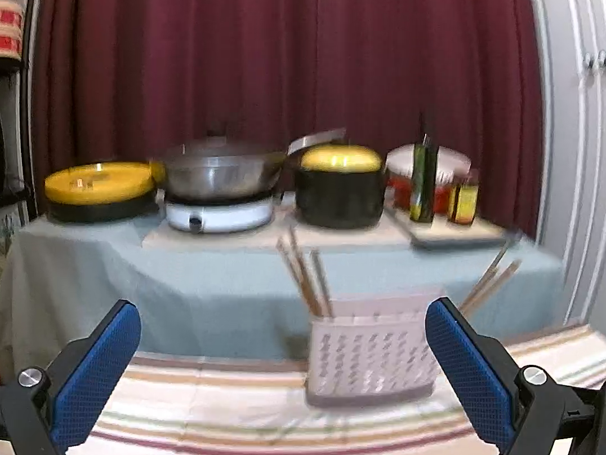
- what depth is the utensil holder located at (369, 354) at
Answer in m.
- Somewhere near 0.393 meters.
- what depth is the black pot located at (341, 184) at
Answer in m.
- Somewhere near 0.751 meters.
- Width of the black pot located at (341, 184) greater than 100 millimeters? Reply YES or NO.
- YES.
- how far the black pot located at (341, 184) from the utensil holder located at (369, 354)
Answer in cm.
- Looks like 42.7 centimeters.
